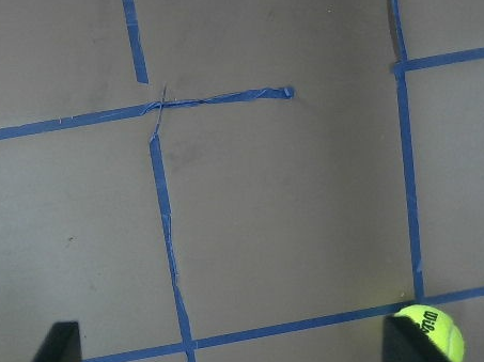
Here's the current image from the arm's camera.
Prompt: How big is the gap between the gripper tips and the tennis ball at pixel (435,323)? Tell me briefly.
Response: About 37.1 cm.

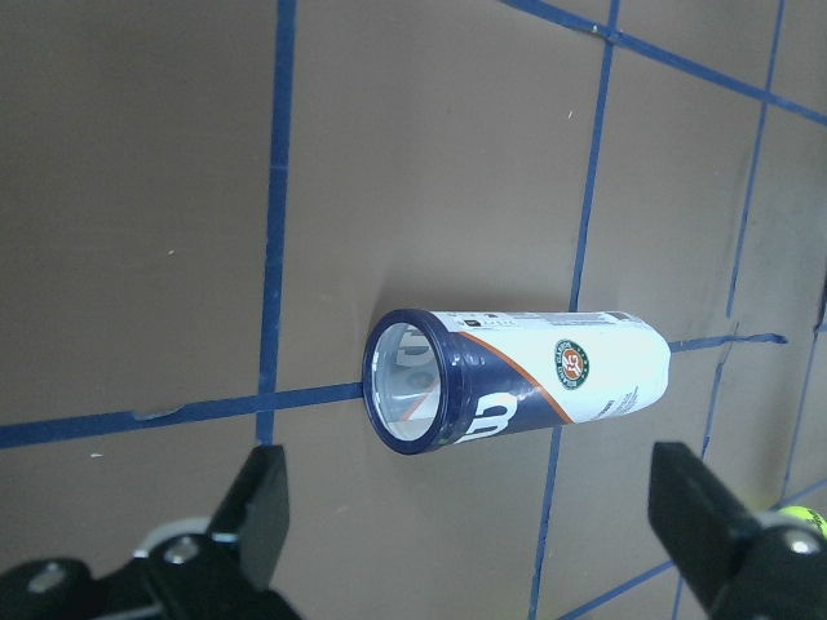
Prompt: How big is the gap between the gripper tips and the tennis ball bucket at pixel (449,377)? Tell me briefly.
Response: About 13.6 cm.

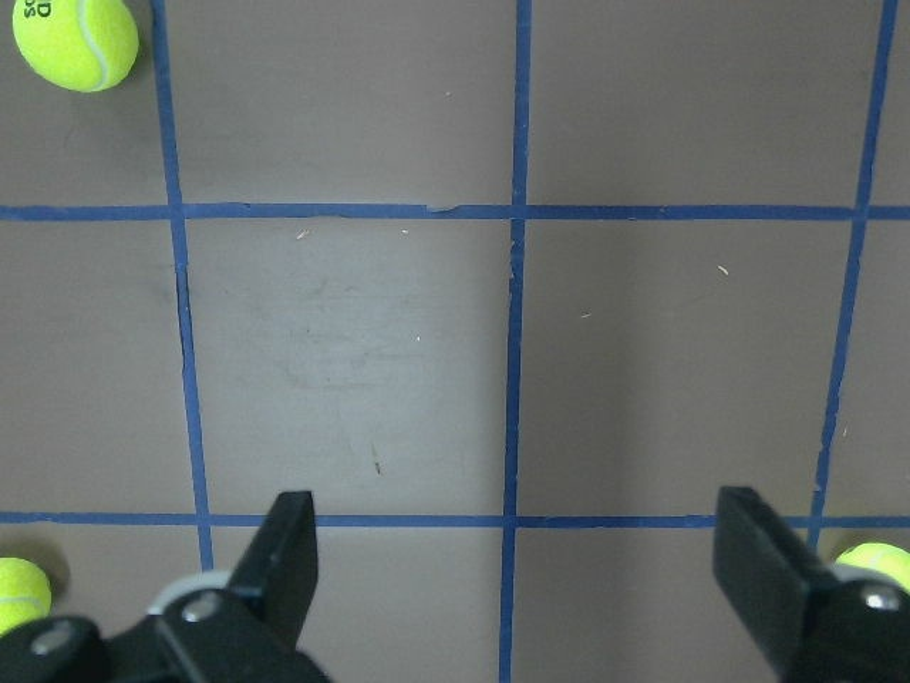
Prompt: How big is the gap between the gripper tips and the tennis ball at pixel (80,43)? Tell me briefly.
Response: About 39.0 cm.

